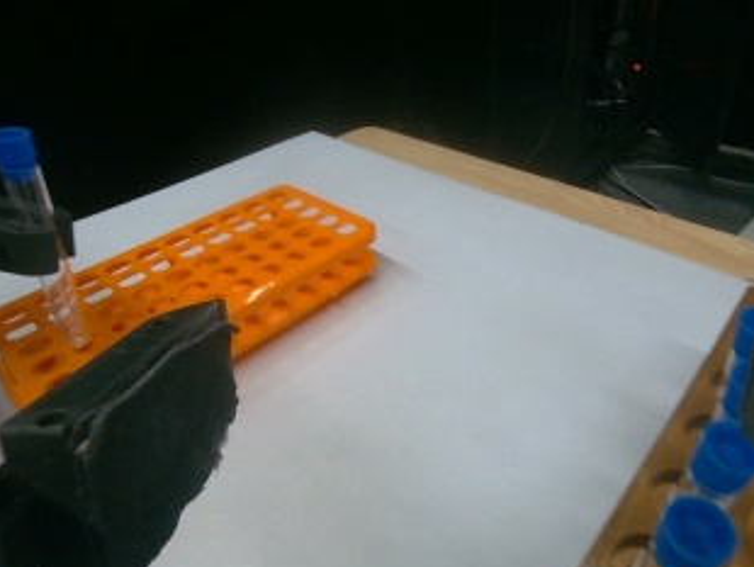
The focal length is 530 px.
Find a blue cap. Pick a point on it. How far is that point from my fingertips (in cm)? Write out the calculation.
Where the fingertips would meet: pixel (473, 322), depth ≈ 11.2 cm
Blue cap: pixel (696, 536), depth ≈ 12.4 cm
Forward = object depth - fingertip depth = 12.4 - 11.2 = 1.2 cm
Right of the fingertips ≈ 5.4 cm
Down from the fingertips ≈ 5.1 cm
Distance = sqrt(forward^2 + right^2 + down^2) = sqrt(1.2^2 + 5.4^2 + 5.1^2) = 7.5 cm
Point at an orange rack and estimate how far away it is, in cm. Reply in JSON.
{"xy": [273, 254], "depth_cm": 37.5}
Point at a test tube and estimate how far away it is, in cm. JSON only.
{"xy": [8, 139], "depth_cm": 21.9}
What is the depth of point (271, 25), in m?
1.273
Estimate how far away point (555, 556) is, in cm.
24.4
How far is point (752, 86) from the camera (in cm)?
184.0
